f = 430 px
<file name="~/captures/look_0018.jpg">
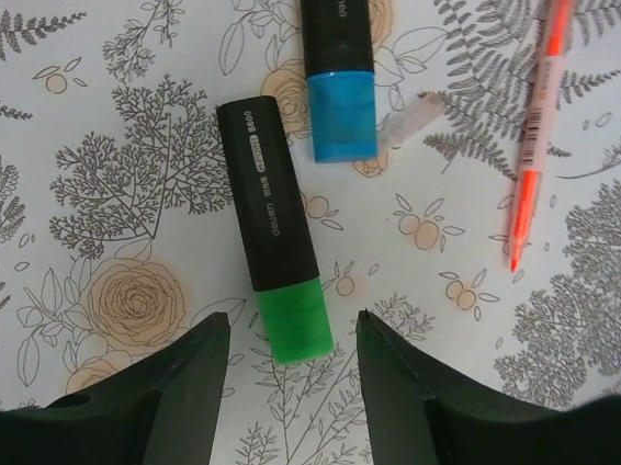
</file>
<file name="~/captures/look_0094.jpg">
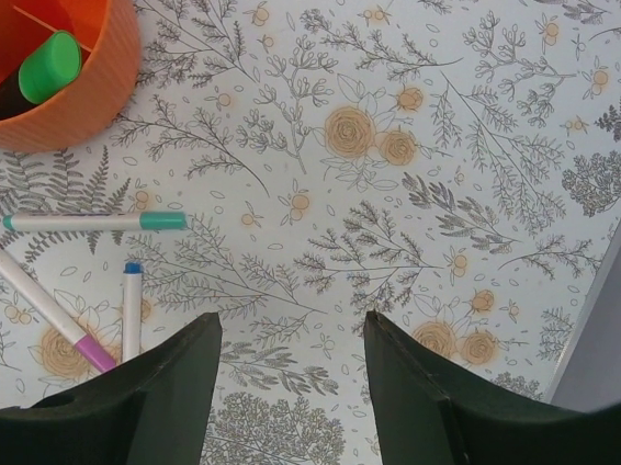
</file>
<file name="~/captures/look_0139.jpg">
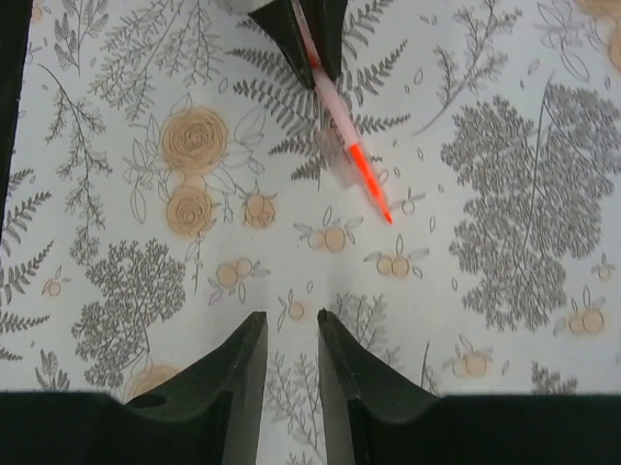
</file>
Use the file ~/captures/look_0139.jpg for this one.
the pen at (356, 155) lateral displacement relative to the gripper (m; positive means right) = +0.032
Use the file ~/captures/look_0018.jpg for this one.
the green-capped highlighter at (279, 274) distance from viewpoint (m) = 0.168
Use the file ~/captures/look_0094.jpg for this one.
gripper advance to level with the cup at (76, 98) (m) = 0.133
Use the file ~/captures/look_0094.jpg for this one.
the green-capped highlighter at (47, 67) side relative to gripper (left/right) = left
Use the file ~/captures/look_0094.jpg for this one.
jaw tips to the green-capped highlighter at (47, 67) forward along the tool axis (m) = 0.123
